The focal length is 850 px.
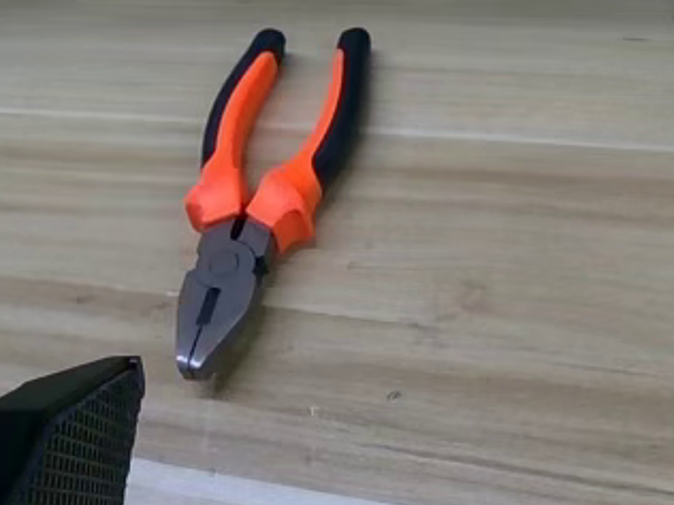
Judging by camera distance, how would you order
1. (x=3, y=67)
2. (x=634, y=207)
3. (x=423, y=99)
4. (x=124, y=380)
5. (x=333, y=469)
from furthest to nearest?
1. (x=3, y=67)
2. (x=423, y=99)
3. (x=634, y=207)
4. (x=333, y=469)
5. (x=124, y=380)

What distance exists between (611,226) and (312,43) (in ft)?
0.464

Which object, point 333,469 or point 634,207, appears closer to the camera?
point 333,469

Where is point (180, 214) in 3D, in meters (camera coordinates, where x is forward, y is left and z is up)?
(0.289, 0.054, 0.013)

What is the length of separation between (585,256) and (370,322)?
0.226 feet

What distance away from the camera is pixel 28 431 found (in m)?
0.073

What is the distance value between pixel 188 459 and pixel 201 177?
96 mm

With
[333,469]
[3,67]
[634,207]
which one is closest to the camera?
[333,469]

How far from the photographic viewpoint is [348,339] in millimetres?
249

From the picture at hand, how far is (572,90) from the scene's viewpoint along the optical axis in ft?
0.988

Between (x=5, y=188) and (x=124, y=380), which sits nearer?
(x=124, y=380)

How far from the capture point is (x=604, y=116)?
0.957 feet

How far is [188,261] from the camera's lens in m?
0.275

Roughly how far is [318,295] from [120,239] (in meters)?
0.074

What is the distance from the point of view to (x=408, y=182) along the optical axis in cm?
28.4

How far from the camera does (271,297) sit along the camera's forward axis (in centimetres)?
26.3

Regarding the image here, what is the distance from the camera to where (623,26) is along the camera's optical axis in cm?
31.8

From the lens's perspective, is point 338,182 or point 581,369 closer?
point 581,369

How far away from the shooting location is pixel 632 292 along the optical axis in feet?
0.808

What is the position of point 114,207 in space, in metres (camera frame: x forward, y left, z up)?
(0.296, 0.078, 0.016)

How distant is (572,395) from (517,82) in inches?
5.05

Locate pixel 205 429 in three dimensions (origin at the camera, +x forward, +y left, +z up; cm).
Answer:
(23.6, 3.7, -5.0)

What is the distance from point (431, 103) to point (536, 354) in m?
0.110
